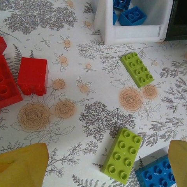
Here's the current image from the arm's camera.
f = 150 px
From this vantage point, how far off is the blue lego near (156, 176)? 19.8 cm
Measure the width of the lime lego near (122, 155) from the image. 3.5 cm
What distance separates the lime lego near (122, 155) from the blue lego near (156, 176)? 5.4 cm
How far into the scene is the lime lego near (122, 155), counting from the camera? 19.6 cm
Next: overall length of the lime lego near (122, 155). 6.3 cm
